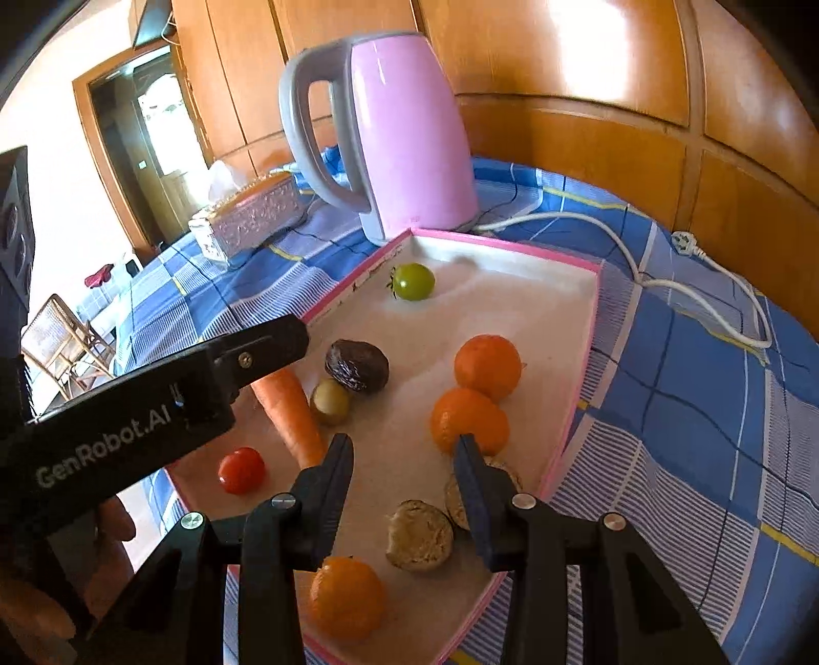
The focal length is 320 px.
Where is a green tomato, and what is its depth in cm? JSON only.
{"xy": [413, 280], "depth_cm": 23.7}
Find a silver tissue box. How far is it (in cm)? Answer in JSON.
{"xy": [245, 218], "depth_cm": 38.1}
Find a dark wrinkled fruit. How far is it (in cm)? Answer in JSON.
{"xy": [357, 366], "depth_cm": 18.1}
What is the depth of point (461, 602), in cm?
10.7
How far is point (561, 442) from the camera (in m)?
0.125
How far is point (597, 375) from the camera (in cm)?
17.9
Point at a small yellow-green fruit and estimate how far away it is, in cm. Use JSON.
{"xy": [331, 402], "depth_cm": 17.3}
